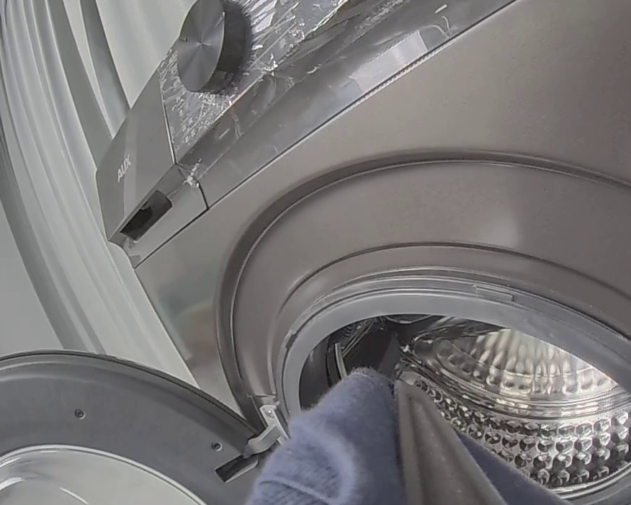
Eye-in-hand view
### The point at (245, 330) is it farther from camera than the point at (601, 96)? (yes/no)
Yes.

### How far is the point at (557, 110) from me, looking through this camera? Measure in inches. Roughly is fine.
5 inches.

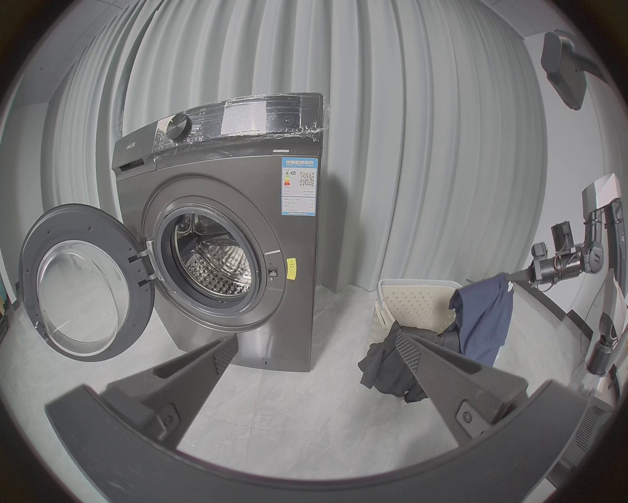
### The point at (361, 261) is it farther from camera than the drum at (212, 259)? (yes/no)
Yes.

### How far is the point at (239, 362) from me, looking through this camera? Measure in inches. Roughly is fine.
22 inches.

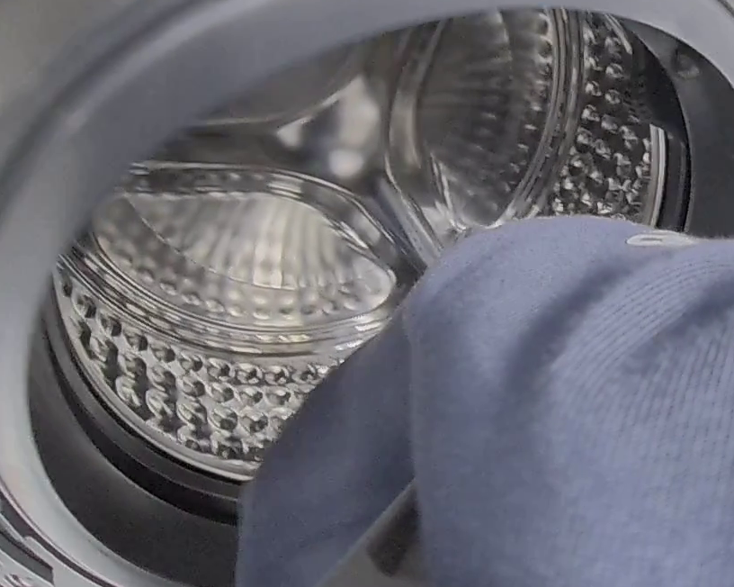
### The point at (214, 482) is it farther from camera than the drum at (227, 261)? (yes/no)
No.

### How far is the point at (246, 249) from me, looking through this camera? Measure in inches. Roughly is fine.
18 inches.

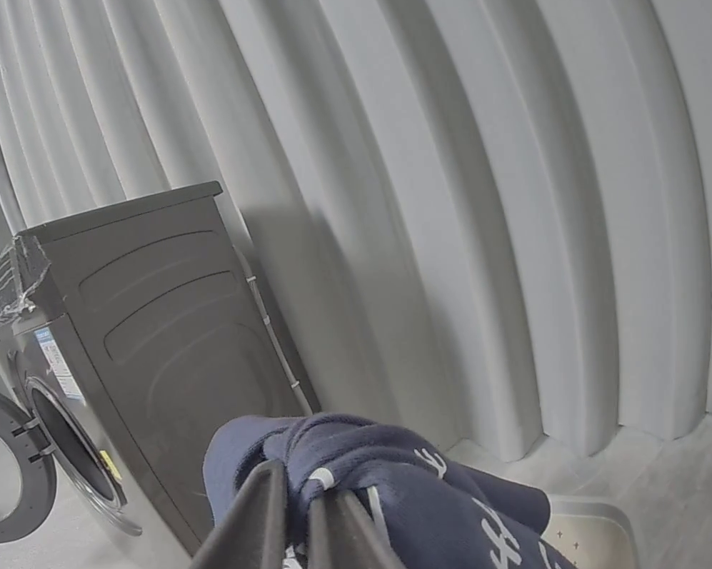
### How far is the point at (58, 87) from me, looking through this camera? Measure in inches. Roughly is fine.
37 inches.

